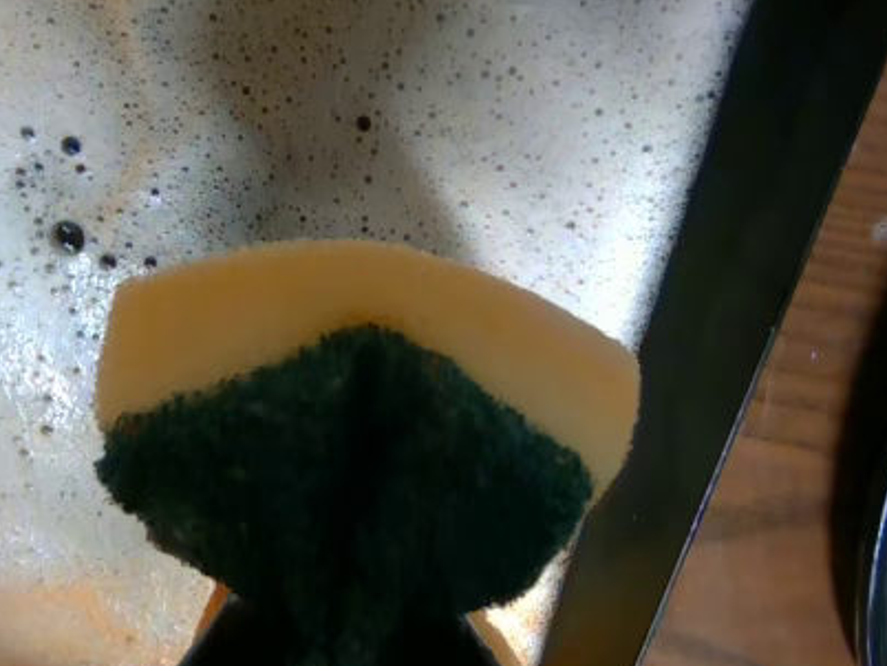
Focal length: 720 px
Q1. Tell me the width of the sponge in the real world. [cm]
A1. 4.3 cm

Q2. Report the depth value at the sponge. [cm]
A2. 6.9 cm

